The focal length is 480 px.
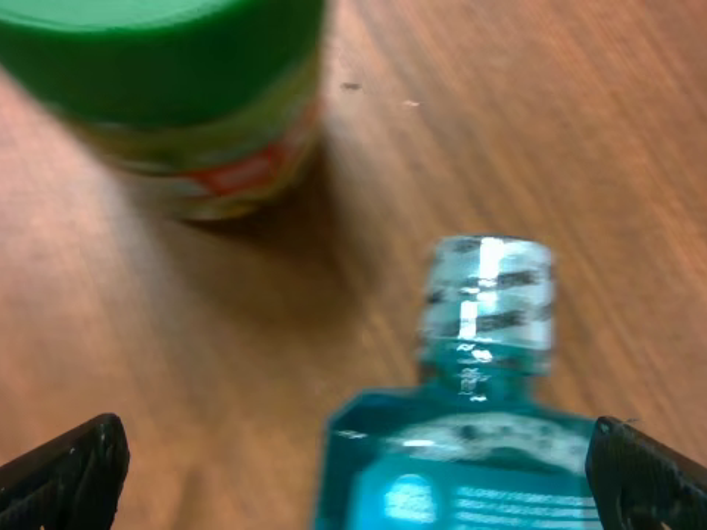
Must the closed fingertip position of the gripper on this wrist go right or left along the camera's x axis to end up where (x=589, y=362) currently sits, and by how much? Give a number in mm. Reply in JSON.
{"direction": "right", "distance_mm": 72}

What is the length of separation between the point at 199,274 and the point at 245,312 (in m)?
0.017

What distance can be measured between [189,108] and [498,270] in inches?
3.14

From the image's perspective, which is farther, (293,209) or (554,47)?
(554,47)

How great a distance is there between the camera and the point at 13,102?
14.3 cm

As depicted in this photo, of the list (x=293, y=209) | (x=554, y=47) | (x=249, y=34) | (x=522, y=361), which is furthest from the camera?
(x=554, y=47)

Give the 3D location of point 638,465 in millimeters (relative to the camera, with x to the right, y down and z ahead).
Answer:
(47, 33, 78)

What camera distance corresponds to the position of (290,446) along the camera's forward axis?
5.20 inches

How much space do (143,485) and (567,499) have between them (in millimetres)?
105

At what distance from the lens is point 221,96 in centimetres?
7.3

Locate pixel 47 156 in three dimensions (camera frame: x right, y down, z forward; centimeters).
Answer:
(-9.0, -3.2, 14.1)

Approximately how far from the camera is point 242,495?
0.128 meters

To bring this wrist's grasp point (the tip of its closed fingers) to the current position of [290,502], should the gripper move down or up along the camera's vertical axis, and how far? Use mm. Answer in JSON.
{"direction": "down", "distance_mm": 30}

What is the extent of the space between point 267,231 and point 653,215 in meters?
0.127

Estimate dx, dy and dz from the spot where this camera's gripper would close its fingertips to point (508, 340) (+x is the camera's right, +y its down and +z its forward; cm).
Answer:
(3.6, -1.7, 1.8)

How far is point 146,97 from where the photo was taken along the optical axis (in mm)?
69

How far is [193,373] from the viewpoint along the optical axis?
0.437ft

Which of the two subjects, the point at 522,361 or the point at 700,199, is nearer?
the point at 522,361

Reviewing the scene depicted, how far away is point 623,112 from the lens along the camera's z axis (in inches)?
6.48

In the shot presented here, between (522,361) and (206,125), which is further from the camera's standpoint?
(522,361)

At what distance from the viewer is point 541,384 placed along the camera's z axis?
0.142 meters

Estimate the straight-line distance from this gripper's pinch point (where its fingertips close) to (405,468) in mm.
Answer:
16

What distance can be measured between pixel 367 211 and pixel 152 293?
67mm

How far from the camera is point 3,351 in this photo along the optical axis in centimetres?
12.9

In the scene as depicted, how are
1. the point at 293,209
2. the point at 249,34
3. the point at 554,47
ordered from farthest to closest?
the point at 554,47 > the point at 293,209 > the point at 249,34

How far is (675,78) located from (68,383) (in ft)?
0.726

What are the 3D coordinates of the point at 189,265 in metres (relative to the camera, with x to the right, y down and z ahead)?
(-0.048, 0.000, 0.139)
